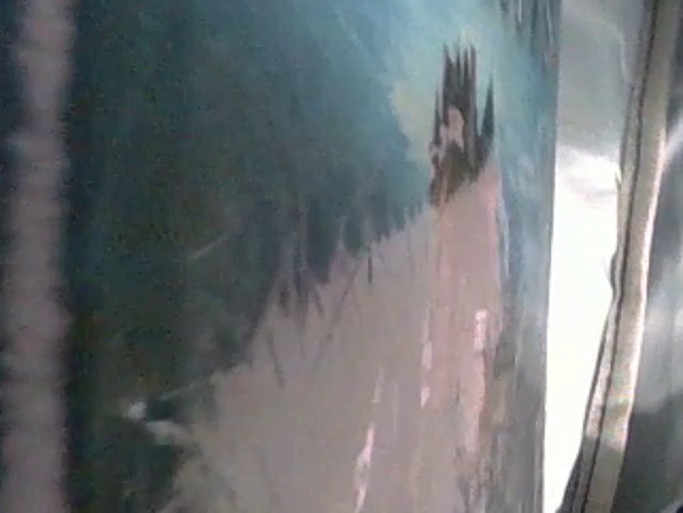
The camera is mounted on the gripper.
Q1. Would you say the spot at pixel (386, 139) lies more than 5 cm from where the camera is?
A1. Yes.

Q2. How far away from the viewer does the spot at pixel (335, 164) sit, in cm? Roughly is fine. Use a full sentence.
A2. Measured from the camera, the spot at pixel (335, 164) is 10 cm away.

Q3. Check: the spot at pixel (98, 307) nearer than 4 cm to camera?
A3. No.

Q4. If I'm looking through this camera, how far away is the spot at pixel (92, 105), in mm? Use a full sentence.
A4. The z-distance from the camera to the spot at pixel (92, 105) is 70 mm.

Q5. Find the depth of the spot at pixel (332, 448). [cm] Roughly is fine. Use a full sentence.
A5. Looking through the camera, the spot at pixel (332, 448) is about 11 cm away.

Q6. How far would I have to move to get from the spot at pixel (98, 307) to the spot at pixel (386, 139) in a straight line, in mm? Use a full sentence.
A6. The segment joining the spot at pixel (98, 307) and the spot at pixel (386, 139) has a length of 57 mm.

